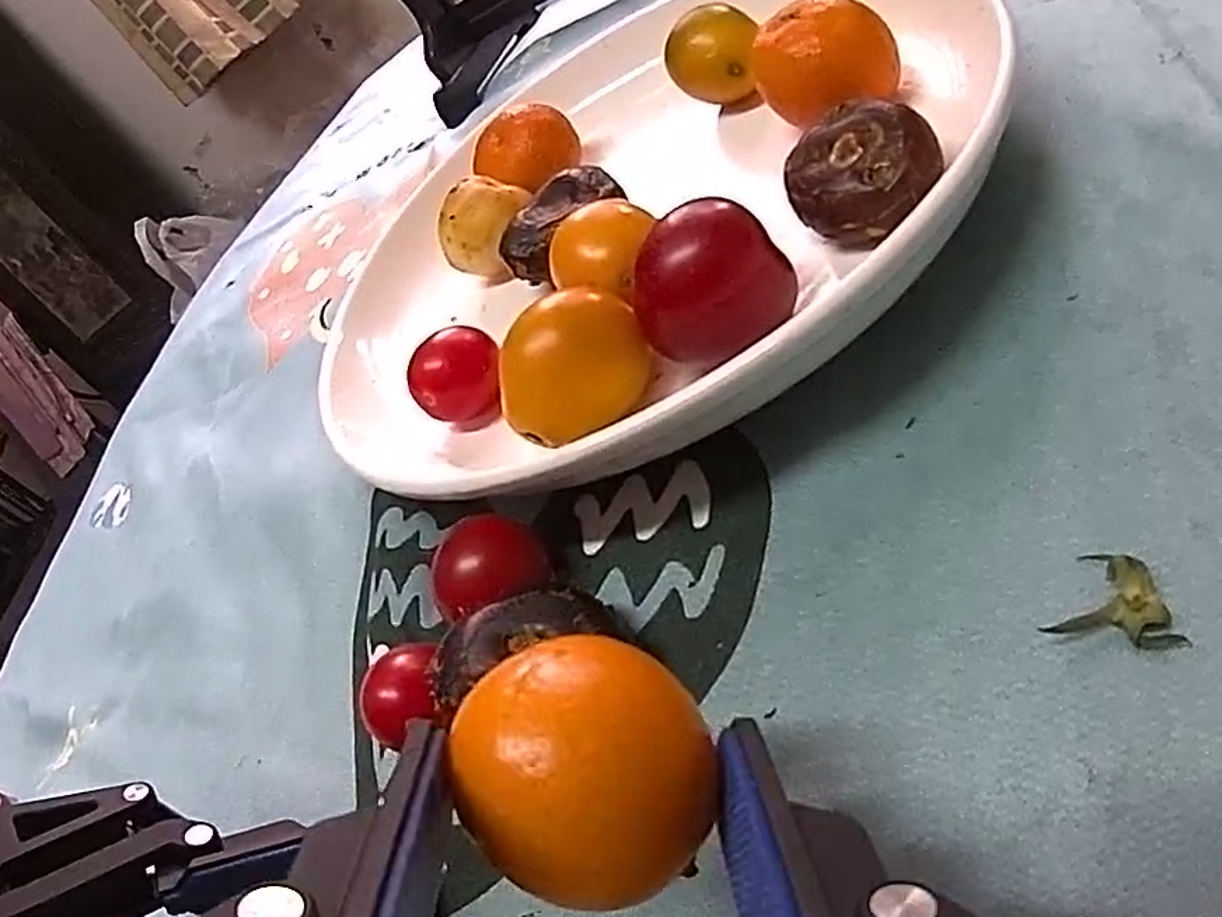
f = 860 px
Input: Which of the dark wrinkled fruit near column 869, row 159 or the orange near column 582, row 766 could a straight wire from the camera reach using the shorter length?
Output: the orange
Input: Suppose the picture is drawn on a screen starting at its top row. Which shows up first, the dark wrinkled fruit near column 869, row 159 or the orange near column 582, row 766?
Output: the dark wrinkled fruit
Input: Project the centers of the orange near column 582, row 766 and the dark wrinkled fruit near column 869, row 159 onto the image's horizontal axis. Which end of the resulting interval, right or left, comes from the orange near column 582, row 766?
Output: left
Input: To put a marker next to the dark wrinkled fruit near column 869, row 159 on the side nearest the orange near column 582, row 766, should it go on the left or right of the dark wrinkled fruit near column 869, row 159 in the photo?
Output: left
